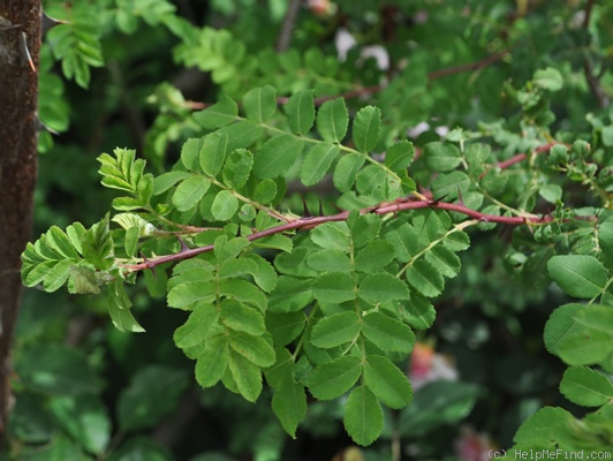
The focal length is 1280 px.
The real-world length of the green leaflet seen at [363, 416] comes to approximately 0.018 metres.
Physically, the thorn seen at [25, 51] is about 0.014 metres in length.
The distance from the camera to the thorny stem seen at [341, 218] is 0.416 metres.
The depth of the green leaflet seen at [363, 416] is 0.389 metres.
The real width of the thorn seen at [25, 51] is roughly 0.003 metres.
